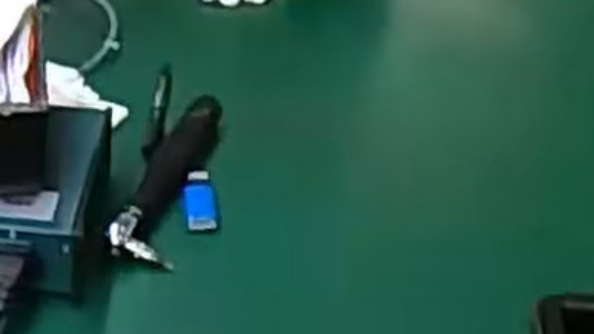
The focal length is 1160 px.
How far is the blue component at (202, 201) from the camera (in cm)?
84.7
